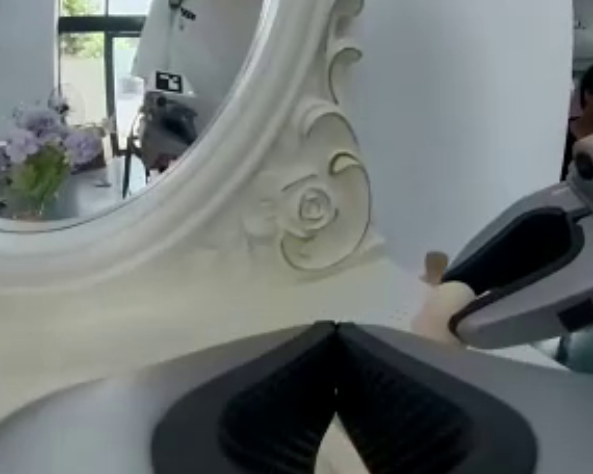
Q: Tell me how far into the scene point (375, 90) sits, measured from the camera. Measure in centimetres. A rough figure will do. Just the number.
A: 35
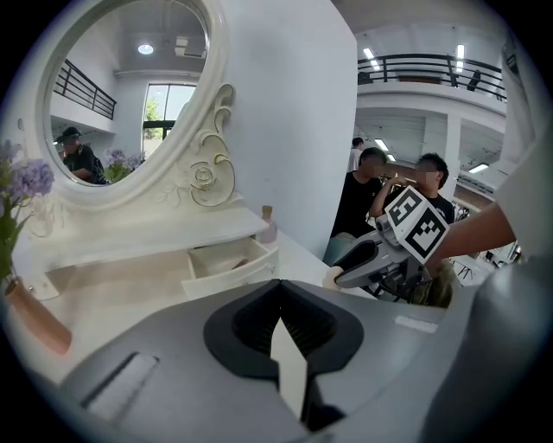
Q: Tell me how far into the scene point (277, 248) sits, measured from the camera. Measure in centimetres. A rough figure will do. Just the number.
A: 25
